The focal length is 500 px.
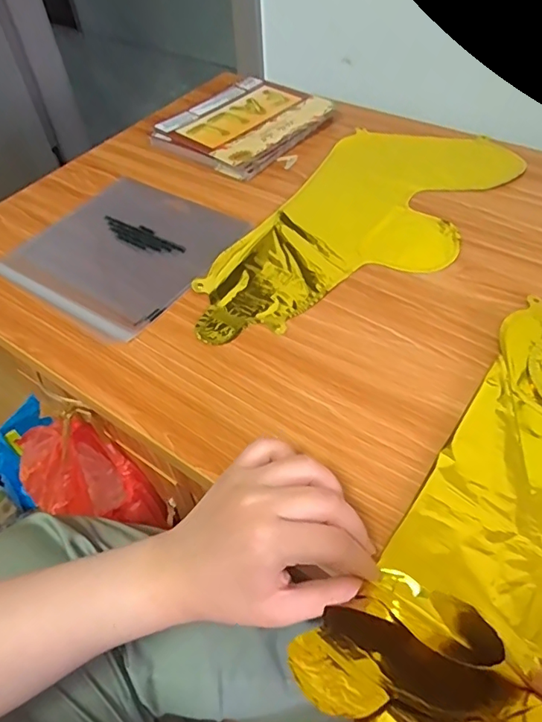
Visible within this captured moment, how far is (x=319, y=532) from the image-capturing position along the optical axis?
0.28m

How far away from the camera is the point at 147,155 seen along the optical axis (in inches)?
24.63

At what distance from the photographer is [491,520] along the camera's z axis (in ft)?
1.05

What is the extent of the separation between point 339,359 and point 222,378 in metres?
0.10

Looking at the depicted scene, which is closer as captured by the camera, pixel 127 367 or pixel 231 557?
pixel 231 557

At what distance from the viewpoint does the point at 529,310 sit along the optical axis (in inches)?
16.93

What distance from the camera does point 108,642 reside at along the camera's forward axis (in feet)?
1.03

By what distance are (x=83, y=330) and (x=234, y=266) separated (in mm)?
153

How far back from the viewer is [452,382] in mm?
391

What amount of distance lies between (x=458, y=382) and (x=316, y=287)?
157 mm

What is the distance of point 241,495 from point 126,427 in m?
0.14

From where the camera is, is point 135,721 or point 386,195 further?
point 386,195

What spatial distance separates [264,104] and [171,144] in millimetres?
140

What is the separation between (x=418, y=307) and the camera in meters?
0.45

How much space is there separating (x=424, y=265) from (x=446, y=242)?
0.04m

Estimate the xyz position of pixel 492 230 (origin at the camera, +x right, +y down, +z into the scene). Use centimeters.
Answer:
(22.5, -13.3, 51.0)

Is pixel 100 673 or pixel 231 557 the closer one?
pixel 231 557

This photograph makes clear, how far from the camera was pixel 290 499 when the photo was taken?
0.29 meters

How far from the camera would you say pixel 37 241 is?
53.9 centimetres

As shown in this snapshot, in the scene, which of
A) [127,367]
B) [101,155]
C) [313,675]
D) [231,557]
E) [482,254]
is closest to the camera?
[313,675]

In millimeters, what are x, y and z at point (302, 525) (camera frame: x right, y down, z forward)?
(18, 92, 281)

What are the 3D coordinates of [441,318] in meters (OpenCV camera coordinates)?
(0.149, -0.037, 0.438)

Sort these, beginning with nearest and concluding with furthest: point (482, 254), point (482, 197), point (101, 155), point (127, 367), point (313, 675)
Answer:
point (313, 675) < point (127, 367) < point (482, 254) < point (482, 197) < point (101, 155)
